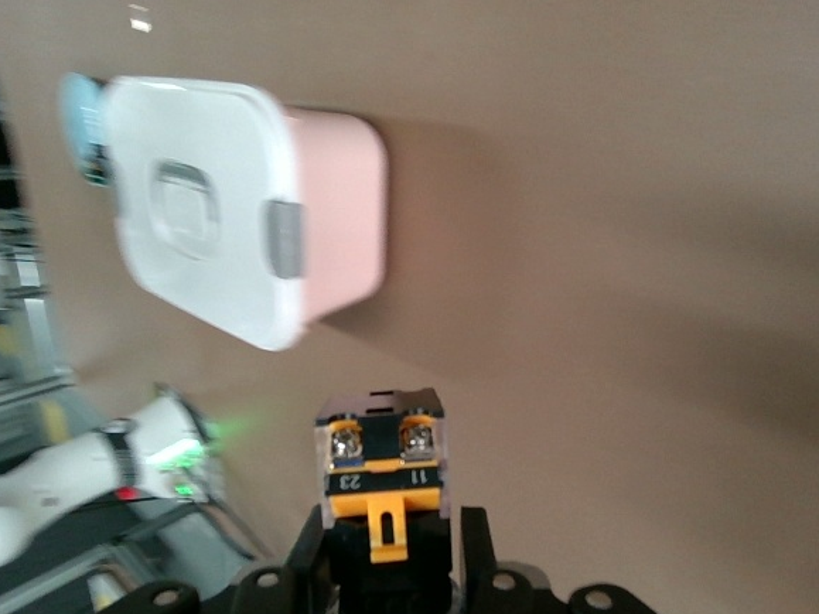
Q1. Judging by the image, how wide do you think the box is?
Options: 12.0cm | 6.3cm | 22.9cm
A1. 22.9cm

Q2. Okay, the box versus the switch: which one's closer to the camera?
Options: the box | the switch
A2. the switch

